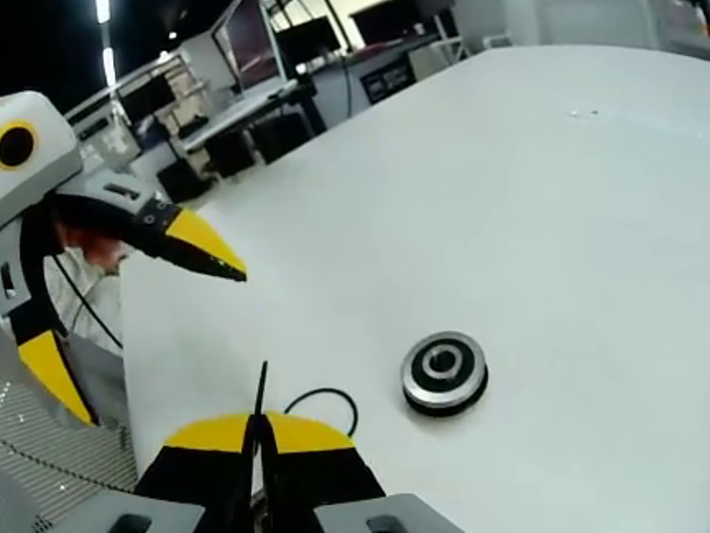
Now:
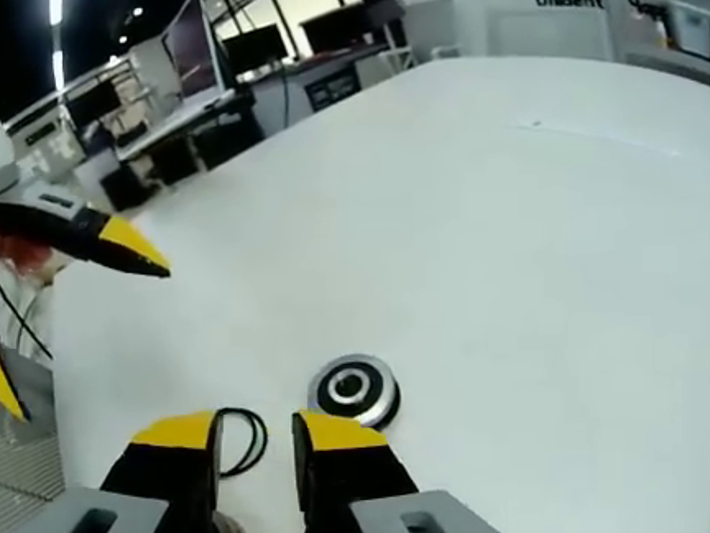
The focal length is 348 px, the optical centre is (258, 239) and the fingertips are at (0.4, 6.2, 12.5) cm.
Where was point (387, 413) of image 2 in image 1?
[474, 392]
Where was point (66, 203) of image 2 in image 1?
[132, 194]
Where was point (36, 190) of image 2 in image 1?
[101, 179]
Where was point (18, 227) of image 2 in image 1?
[82, 220]
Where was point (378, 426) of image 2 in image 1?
[468, 404]
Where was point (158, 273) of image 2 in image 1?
[234, 277]
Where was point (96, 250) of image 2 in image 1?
[164, 248]
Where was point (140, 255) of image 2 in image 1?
[212, 256]
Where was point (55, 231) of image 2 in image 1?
[120, 224]
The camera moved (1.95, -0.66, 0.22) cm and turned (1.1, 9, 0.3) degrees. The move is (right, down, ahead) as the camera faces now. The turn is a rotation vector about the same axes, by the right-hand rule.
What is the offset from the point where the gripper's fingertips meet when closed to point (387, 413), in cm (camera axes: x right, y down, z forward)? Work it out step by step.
In image 1: (474, 392)
Lens distortion: too large to triangulate
Depth by eye ≈ 13.3 cm
Right of the camera ≈ 5.7 cm
Down from the camera ≈ 7.7 cm
From the fingertips = (right, down, depth) − fingertips = (5.7, 7.7, 13.3) − (0.4, 6.2, 12.5) = (5.3, 1.5, 0.8) cm
Between the fingers? no
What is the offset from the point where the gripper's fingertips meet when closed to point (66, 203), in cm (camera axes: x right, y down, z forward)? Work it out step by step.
In image 1: (132, 194)
Lens distortion: too large to triangulate
Depth by eye ≈ 19.8 cm
Right of the camera ≈ -12.3 cm
Down from the camera ≈ -2.3 cm
From the fingertips = (right, down, depth) − fingertips = (-12.3, -2.3, 19.8) − (0.4, 6.2, 12.5) = (-12.7, -8.5, 7.3) cm
Between the fingers? no
